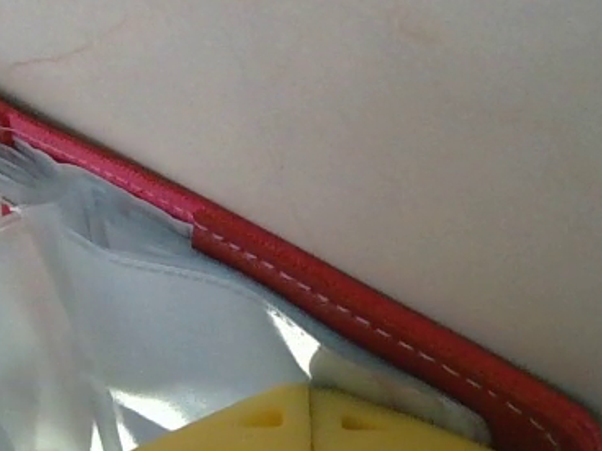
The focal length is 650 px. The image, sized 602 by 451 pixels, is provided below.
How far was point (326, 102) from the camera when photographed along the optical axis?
0.07 metres

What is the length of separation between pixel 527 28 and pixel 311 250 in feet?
0.14

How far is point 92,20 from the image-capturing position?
0.287ft

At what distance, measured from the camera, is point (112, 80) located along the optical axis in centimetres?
9.2

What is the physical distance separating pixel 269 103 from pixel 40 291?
0.213 feet

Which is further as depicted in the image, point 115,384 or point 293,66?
point 115,384

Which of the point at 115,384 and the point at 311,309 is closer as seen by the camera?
the point at 311,309

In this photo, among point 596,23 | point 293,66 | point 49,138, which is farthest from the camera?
point 49,138

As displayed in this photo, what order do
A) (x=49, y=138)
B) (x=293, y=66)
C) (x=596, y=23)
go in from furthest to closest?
(x=49, y=138)
(x=293, y=66)
(x=596, y=23)

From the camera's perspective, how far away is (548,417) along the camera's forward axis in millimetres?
70

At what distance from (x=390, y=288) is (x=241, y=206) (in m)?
0.02

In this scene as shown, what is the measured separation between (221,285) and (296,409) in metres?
0.02

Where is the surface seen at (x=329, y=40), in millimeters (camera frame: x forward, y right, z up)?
(64, 3, 19)

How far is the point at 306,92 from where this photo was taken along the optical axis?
0.230ft

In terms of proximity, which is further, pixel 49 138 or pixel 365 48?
pixel 49 138

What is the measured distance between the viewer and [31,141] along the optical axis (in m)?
0.11

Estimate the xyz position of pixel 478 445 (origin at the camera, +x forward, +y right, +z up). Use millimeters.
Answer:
(74, 20, -25)

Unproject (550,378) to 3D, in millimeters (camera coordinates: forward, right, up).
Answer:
(70, 27, -16)

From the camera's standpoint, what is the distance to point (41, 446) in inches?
5.60

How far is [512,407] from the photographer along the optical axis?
7.3cm

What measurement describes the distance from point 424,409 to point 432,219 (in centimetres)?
2.6

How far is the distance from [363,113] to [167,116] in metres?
0.03

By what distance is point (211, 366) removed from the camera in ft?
0.33
